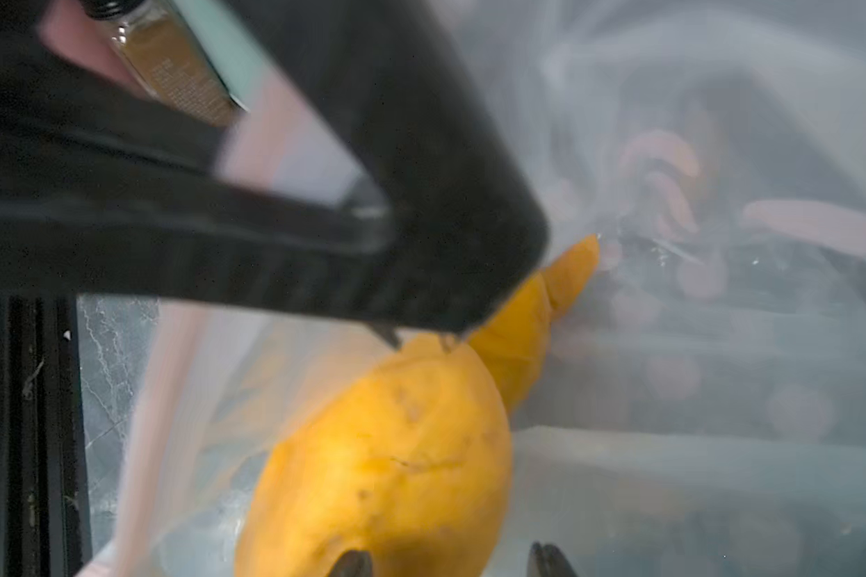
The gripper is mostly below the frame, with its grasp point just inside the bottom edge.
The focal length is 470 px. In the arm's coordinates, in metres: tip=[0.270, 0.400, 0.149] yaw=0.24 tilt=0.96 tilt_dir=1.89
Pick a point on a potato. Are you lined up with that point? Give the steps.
Potato: at (387, 466)
Going straight down, the gripper lands at: (453, 569)
Error right in the image ≈ -0.012 m
Error up in the image ≈ 0.016 m
Image right, in the arm's axes = (cos(yaw), sin(yaw)) = (cos(0.24), sin(0.24)) = (0.971, 0.238)
Image up, in the arm's axes = (-sin(yaw), cos(yaw)) = (-0.238, 0.971)
Move = error right · image right + error up · image up = -0.012 · (0.971, 0.238) + 0.016 · (-0.238, 0.971) = (-0.015, 0.013) m
Target = tip + move = (0.270, 0.400) + (-0.015, 0.013) = (0.255, 0.413) m
Length of the move = √((-0.015)² + 0.013²) = 0.01985 m
Lined up (within 0.02 m)? 0.01985 < 0.02, so yes
